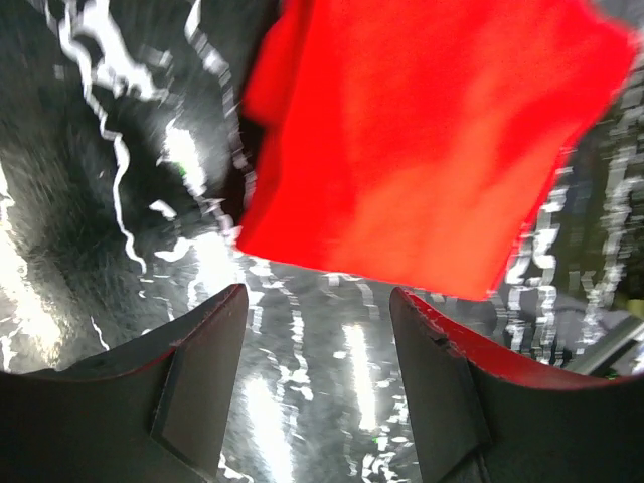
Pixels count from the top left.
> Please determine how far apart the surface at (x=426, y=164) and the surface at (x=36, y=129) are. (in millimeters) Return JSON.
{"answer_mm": 168}
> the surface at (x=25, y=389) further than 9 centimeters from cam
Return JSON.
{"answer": false}
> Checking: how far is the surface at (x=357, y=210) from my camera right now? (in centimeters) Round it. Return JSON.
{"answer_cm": 19}
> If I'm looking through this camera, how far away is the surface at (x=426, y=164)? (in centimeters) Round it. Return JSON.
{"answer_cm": 20}
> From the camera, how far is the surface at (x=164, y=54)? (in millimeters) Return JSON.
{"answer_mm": 158}
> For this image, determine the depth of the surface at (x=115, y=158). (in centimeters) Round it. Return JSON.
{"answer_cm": 16}
